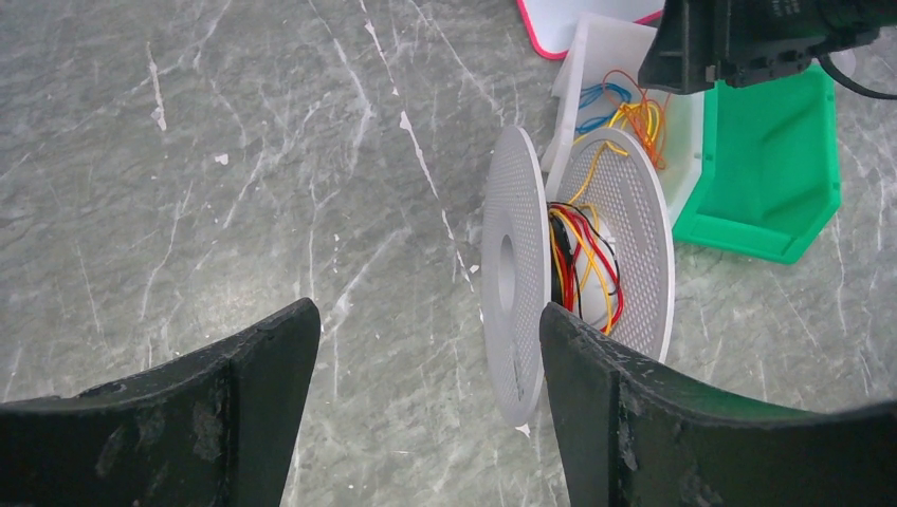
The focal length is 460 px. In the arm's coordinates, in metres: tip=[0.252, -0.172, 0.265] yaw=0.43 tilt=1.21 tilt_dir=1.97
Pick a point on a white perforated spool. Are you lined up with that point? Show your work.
White perforated spool: pixel (515, 221)
Going straight down, the gripper lands at: (413, 370)
Error right in the picture ≈ 0.055 m
Error up in the picture ≈ 0.075 m
Picture right, in the arm's axes = (cos(yaw), sin(yaw)) = (cos(0.43), sin(0.43)) = (0.909, 0.417)
Picture up, in the arm's axes = (-sin(yaw), cos(yaw)) = (-0.417, 0.909)
Move = error right · picture right + error up · picture up = 0.055 · (0.909, 0.417) + 0.075 · (-0.417, 0.909) = (0.019, 0.091) m
New position = tip + move = (0.252, -0.172) + (0.019, 0.091) = (0.271, -0.081) m
Distance to move = √(0.019² + 0.091²) = 0.093 m
Lined up (within 0.02 m)? 0.093 ≥ 0.02, so no
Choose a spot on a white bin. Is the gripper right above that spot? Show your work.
White bin: pixel (611, 42)
Going straight down, the gripper lands at: (413, 370)
Error right in the picture ≈ 0.176 m
Error up in the picture ≈ 0.299 m
Picture right, in the arm's axes = (cos(yaw), sin(yaw)) = (cos(0.43), sin(0.43)) = (0.909, 0.417)
Picture up, in the arm's axes = (-sin(yaw), cos(yaw)) = (-0.417, 0.909)
Move = error right · picture right + error up · picture up = 0.176 · (0.909, 0.417) + 0.299 · (-0.417, 0.909) = (0.035, 0.345) m
New position = tip + move = (0.252, -0.172) + (0.035, 0.345) = (0.287, 0.173) m
Distance to move = √(0.035² + 0.345²) = 0.347 m
Lined up (within 0.02 m)? 0.347 ≥ 0.02, so no
